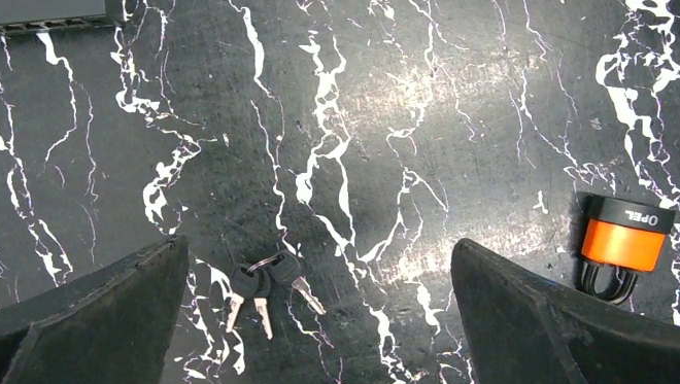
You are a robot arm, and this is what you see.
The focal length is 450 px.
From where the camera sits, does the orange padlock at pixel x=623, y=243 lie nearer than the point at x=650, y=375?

No

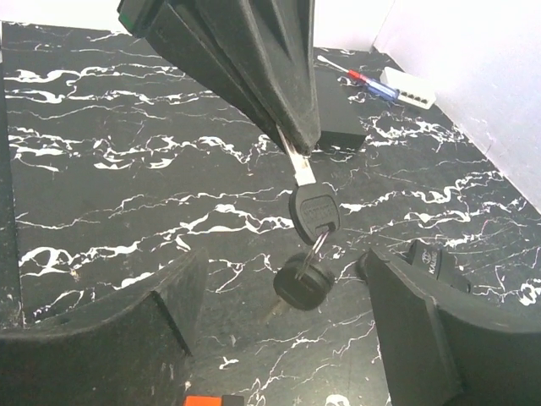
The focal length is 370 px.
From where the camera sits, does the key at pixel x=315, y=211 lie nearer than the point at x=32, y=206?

Yes

